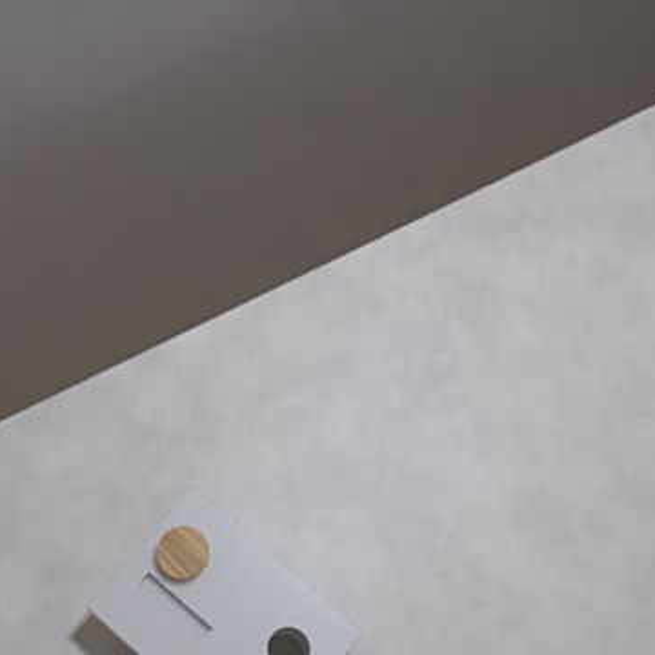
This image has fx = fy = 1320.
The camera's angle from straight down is 19 degrees.
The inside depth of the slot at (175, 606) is 1.0 centimeters.
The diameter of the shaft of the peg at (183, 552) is 4.5 centimeters.
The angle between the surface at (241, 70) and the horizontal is 90 degrees.
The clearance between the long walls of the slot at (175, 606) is 1.4 centimeters.
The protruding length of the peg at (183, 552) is 1.4 centimeters.
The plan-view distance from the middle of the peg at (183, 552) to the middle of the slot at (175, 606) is 4.5 centimeters.
